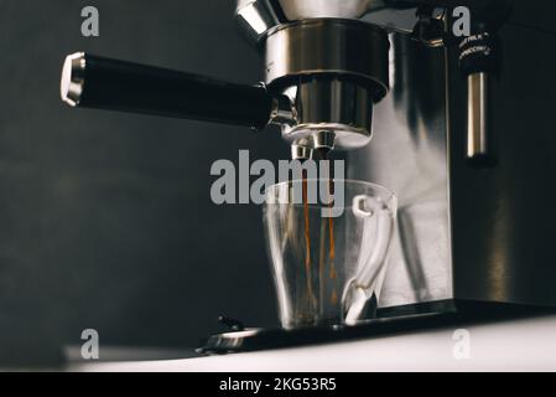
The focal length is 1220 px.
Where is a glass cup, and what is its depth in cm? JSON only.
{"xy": [328, 248], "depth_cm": 68.7}
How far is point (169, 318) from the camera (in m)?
0.943
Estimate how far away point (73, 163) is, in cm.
94.0
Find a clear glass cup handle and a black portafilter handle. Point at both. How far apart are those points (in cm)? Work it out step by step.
Clear glass cup handle: at (368, 254), depth ≈ 69.4 cm
Black portafilter handle: at (162, 92), depth ≈ 67.0 cm
Gap across the image ≈ 14.6 cm
Depth gap = 69.4 − 67.0 = 2.4 cm
Straight-line distance = √(gap across the image² + depth gap²) = √(14.6² + 2.4²) = 14.8 cm
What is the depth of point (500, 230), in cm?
67.6
